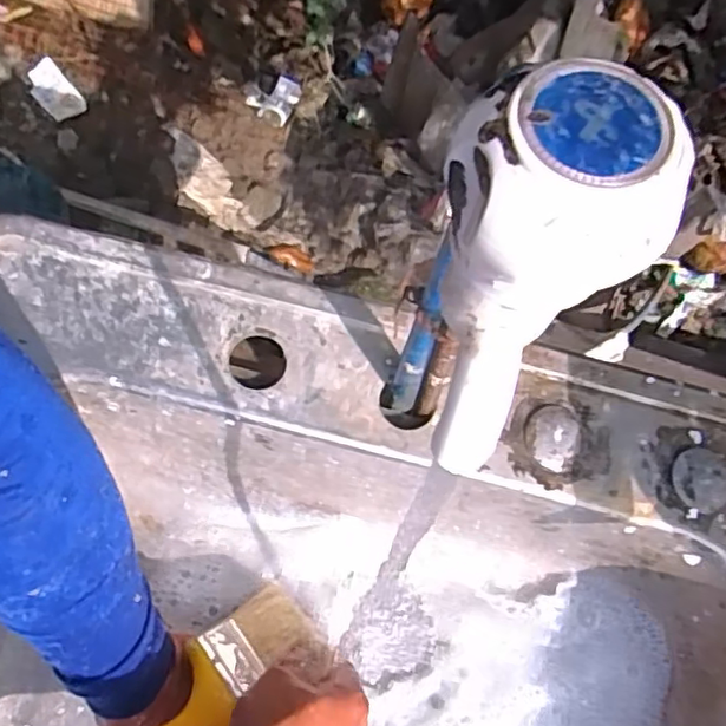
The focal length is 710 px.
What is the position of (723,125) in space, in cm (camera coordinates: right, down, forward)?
(87.9, -57.2, 192.0)

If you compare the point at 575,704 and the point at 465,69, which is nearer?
the point at 575,704

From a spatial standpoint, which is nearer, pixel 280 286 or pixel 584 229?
pixel 584 229

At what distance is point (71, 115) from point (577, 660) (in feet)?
4.444

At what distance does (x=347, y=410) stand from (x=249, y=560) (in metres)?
0.166

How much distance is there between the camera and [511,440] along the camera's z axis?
47.2 cm

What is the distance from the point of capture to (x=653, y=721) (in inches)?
20.48

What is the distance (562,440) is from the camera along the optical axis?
0.473 m

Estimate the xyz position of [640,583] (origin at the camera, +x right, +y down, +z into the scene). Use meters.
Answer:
(0.206, 0.168, 0.539)

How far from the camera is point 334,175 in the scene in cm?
174.3

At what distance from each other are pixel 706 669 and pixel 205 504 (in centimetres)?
38.1

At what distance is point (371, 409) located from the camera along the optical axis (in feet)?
1.525

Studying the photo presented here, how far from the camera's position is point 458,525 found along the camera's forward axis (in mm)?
540

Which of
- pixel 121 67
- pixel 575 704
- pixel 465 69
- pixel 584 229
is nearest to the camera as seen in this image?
pixel 584 229

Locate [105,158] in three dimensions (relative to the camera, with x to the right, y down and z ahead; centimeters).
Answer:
(-50.3, -38.7, 138.2)

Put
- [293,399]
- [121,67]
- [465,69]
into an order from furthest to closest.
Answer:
[465,69] > [121,67] > [293,399]

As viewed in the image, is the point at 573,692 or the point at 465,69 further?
the point at 465,69

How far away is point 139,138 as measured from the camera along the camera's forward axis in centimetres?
148.0

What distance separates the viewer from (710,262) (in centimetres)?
194.4

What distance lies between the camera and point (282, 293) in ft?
1.574

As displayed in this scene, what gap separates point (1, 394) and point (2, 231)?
0.726 ft

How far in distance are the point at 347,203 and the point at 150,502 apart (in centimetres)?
129.7
